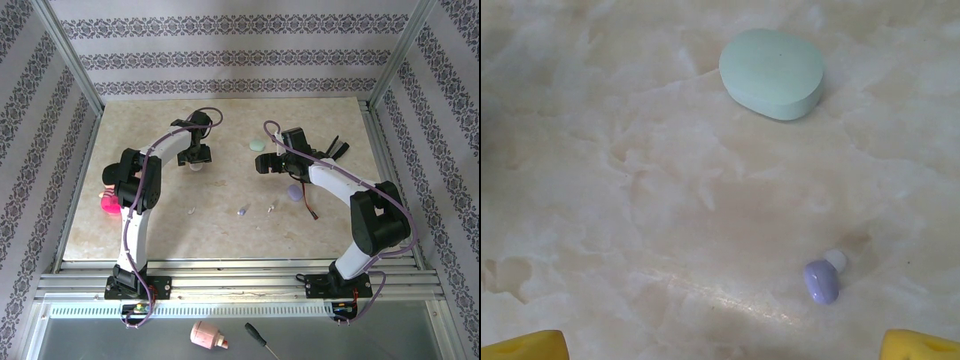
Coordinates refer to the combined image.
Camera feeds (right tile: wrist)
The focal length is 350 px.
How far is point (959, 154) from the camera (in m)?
0.18
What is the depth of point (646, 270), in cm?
20.5
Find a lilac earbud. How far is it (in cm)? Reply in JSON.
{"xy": [821, 284], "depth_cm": 16.6}
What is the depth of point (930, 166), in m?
0.18
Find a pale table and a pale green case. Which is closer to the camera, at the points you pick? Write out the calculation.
Pale table: pixel (616, 221), depth ≈ 21.7 cm
Pale green case: pixel (772, 73), depth ≈ 18.4 cm
Compare the depths: 18.4 < 21.7
Closer to the camera: pale green case
